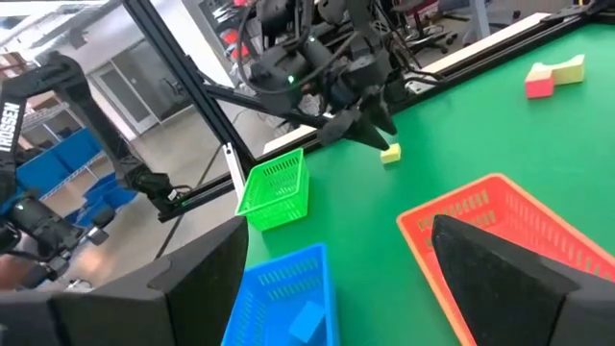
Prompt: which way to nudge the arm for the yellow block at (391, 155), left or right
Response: right

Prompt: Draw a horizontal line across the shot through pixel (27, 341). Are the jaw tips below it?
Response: no

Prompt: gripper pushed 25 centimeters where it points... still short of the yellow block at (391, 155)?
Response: yes

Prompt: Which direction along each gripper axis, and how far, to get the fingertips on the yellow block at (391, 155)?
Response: 12.3 centimeters right; 9.3 centimeters down; 38.2 centimeters forward

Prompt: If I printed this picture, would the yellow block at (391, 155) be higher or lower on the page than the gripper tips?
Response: higher

